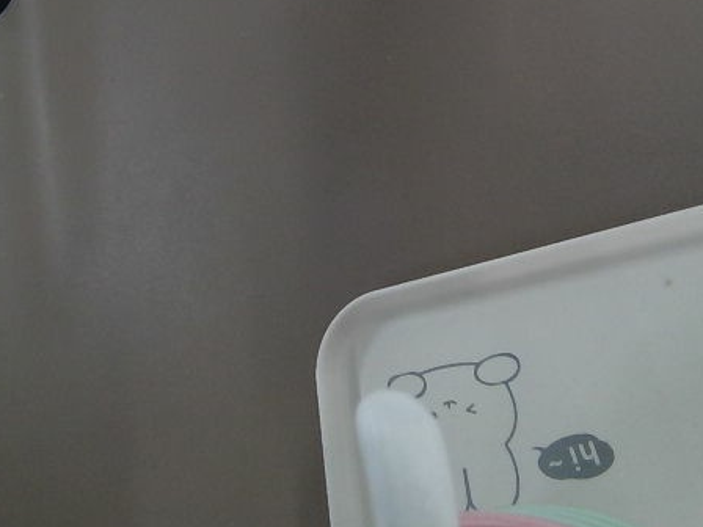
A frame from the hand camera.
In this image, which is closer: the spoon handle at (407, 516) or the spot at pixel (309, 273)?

The spoon handle at (407, 516)

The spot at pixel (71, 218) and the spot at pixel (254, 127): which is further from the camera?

The spot at pixel (71, 218)

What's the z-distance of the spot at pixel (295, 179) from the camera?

36.9 cm

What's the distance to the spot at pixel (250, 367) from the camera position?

35.9 cm

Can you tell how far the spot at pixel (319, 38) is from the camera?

38.0 cm

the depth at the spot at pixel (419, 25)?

34.9 cm

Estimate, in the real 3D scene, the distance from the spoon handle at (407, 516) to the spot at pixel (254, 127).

24.4 cm

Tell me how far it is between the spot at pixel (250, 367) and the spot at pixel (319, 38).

17.4 cm

